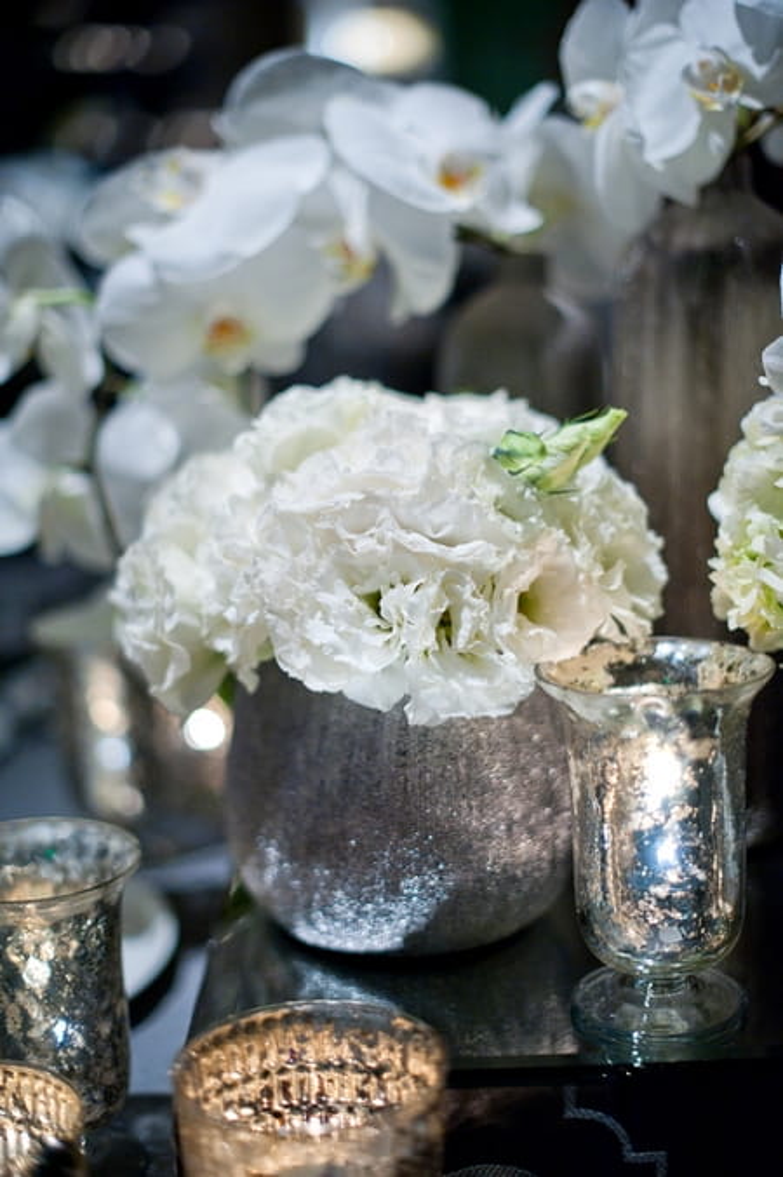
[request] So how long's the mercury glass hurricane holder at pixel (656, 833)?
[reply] 139mm
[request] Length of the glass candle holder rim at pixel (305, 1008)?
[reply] 81mm
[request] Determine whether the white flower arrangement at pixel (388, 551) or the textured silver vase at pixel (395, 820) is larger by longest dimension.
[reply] the white flower arrangement
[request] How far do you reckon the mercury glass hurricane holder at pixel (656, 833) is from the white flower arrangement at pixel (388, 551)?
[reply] 135mm
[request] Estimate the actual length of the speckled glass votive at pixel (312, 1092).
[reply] 83mm
